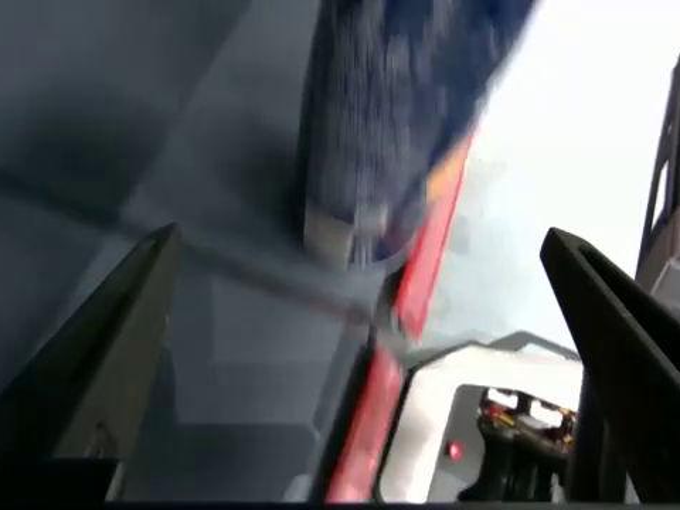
Could you estimate how much farther the surface at column 220, row 173 is from the camera than the surface at column 173, row 245?
Answer:
Approx. 12.9 cm.
distance from camera to the surface at column 386, row 254?
Answer:
Approx. 21.6 cm.
Estimate the camera's range to the surface at column 261, row 201.
Answer:
Approx. 24.3 cm.
How far does the camera sit from the surface at column 315, row 281?
Answer:
Approx. 22.9 cm.
The surface at column 352, row 465 is how far from the camera?
Answer:
Approx. 20.0 cm.
quick q: the surface at column 160, row 305 under 20 cm from the cam? Answer yes or no.
Answer:
Yes.
